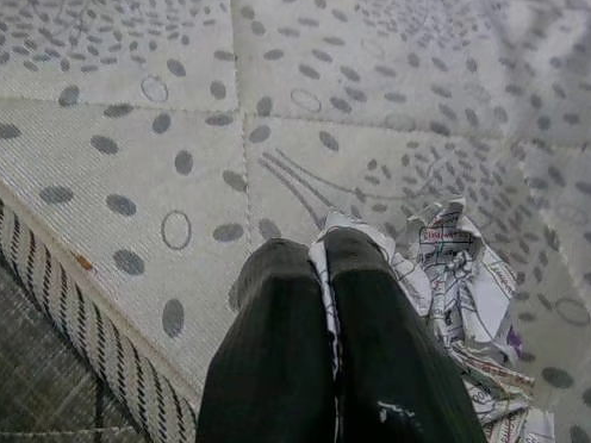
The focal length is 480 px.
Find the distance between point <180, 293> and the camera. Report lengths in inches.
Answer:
4.5in
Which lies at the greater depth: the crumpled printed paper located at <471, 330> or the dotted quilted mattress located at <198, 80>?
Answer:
the dotted quilted mattress
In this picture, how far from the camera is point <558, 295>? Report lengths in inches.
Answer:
5.3in
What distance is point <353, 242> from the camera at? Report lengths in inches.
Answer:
4.2in
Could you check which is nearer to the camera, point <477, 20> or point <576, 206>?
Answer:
point <576, 206>
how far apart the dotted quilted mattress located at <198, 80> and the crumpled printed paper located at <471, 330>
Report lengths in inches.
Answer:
4.2in
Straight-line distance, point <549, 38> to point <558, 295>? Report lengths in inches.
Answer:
5.2in
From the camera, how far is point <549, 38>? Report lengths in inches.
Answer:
8.4in
